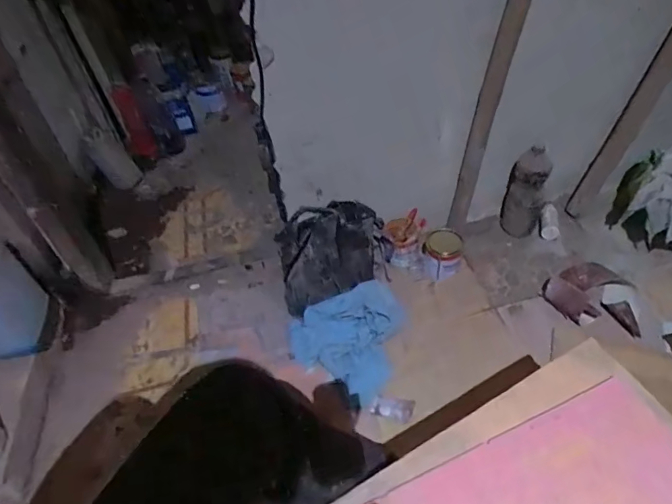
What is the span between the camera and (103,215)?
5.418 feet

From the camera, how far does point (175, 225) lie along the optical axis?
1.61m

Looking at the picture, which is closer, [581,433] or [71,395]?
[581,433]

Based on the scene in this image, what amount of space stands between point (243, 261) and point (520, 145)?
0.89 metres

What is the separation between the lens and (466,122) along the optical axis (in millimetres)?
1304

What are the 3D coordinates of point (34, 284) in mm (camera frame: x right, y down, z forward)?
(-738, 79, 1246)

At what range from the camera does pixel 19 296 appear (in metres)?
1.23

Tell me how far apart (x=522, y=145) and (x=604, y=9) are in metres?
0.39

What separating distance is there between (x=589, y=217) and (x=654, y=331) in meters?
0.42

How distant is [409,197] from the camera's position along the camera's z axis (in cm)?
153.8

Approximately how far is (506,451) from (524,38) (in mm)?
941

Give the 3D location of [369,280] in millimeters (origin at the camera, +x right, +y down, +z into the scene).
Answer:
(89, 75, 1249)

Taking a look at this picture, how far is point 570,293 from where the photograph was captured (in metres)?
1.23

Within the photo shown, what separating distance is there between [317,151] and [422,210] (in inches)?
16.24

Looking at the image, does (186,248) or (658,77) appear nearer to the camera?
(658,77)

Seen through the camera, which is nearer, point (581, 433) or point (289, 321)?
point (581, 433)

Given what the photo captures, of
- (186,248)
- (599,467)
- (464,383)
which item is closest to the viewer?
(599,467)

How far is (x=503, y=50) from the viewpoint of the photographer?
1.13 meters

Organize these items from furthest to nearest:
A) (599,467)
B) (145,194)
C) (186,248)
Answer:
(145,194) → (186,248) → (599,467)

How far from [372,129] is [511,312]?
2.120ft

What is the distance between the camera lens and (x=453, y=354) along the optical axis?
1.19m

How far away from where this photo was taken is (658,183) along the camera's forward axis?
1.21 metres

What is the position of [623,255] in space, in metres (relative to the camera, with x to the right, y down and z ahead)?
(0.882, 0.009, 1.397)
